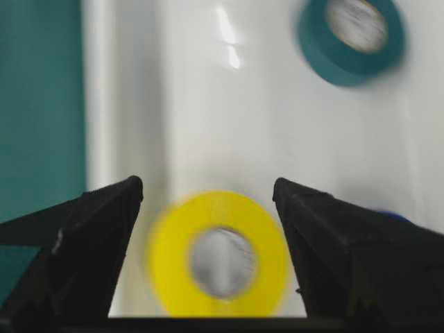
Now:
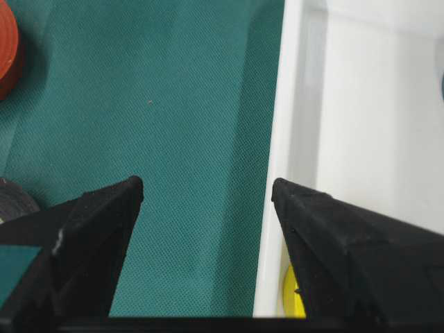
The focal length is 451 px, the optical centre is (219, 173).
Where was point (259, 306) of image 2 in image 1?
hidden
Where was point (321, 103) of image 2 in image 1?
[173, 68]
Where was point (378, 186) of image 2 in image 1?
[240, 147]
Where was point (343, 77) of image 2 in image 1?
[194, 39]
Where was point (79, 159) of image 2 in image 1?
out of view
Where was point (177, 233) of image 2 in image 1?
hidden
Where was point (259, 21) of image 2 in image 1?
out of view
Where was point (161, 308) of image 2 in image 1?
hidden
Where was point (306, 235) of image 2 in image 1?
on the gripper
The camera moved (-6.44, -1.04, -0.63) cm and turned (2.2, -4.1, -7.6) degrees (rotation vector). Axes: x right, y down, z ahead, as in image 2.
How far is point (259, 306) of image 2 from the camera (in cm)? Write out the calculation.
In image 1: hidden, so can't triangulate
Depth: about 20.4 cm
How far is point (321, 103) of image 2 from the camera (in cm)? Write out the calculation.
In image 1: (173, 68)
Lens distortion: small
With the camera's turn undone = (173, 68) rotated by (-2.2, 4.1, 7.6) degrees = (219, 83)
Parallax in x = 219 - 321 = -102 px
Pixels from centre = 219 - 219 = 0 px
Depth = (focal length * move right - pixels from centre * move ahead) / parallax = (451 * (-6.44) - 0 * (-0.63)) / (-102) = (-2904.44 - 0) / (-102) = -2904.44 / (-102) = 28.5 cm
